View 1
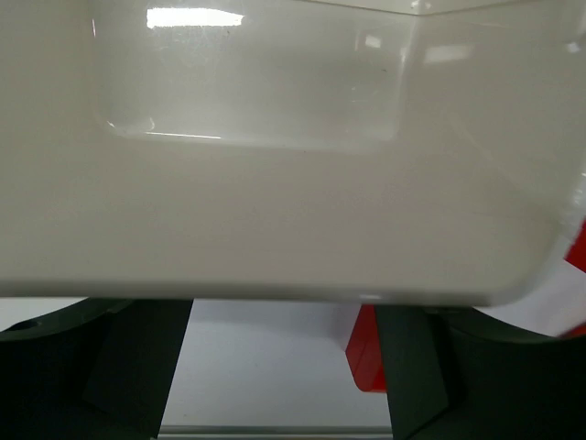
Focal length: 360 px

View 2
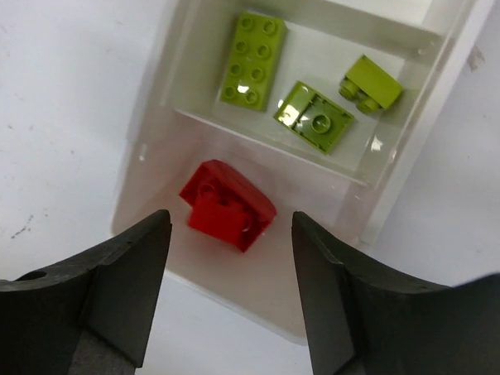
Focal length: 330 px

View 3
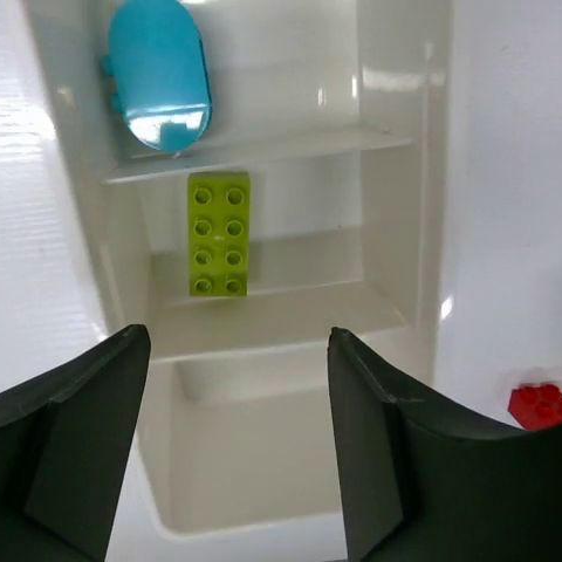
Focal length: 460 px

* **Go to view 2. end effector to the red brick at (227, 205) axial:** 0.044 meters
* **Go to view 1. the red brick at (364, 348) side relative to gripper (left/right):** right
